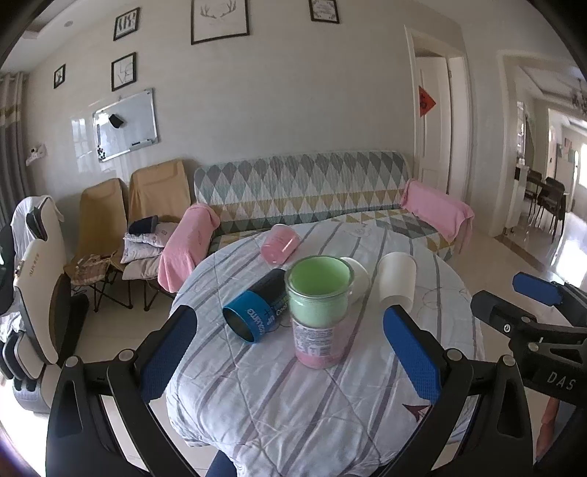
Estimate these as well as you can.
What's the overall length of the pink cup at column 282, row 240? Use mm. -> 86 mm
Do you know how wide the pink cup at column 282, row 240 is? Use mm. -> 61 mm
which is nearer, the pink cup at column 282, row 240 or the striped cloth at column 276, row 414 -> the striped cloth
